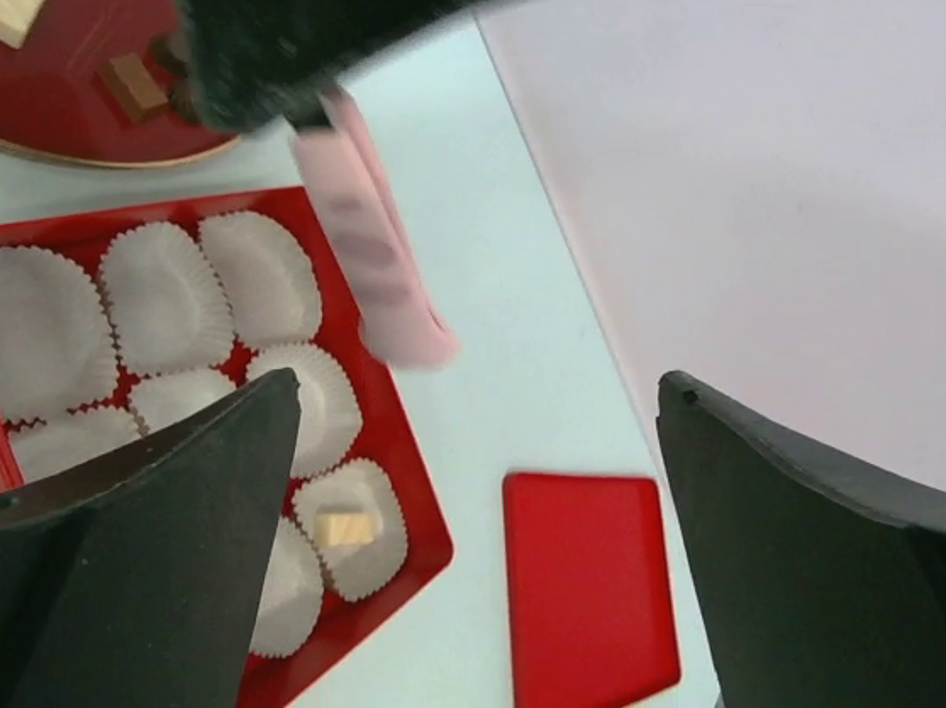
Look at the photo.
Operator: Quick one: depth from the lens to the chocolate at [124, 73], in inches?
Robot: 15 inches or so.
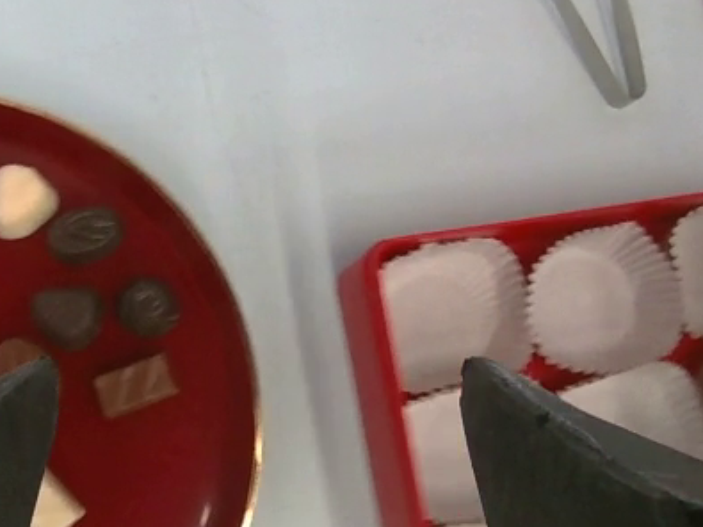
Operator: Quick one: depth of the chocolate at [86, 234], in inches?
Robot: 13 inches or so.
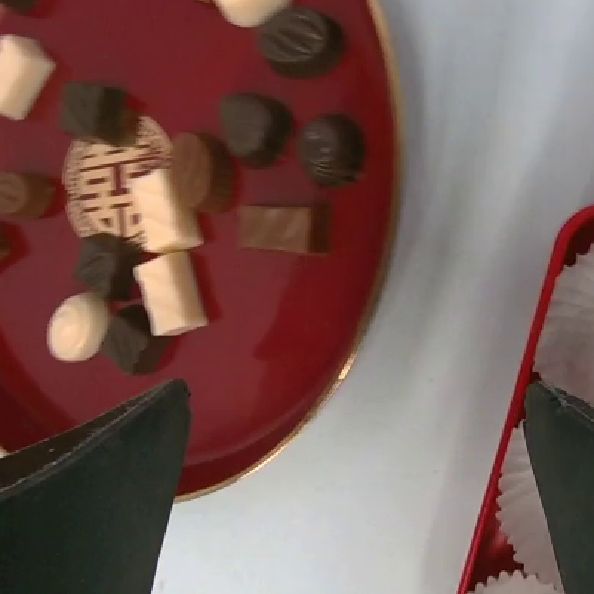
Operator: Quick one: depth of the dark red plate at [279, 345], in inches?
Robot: 10 inches or so.
